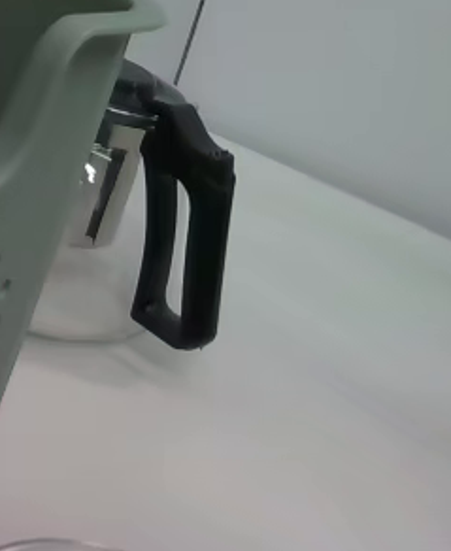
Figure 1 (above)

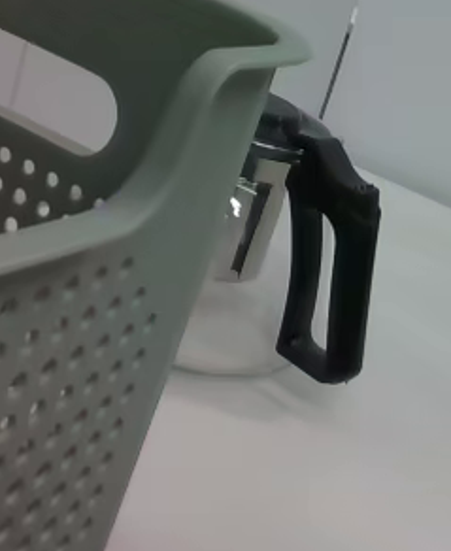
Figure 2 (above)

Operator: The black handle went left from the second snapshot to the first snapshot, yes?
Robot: yes
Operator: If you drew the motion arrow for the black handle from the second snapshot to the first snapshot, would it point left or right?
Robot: left
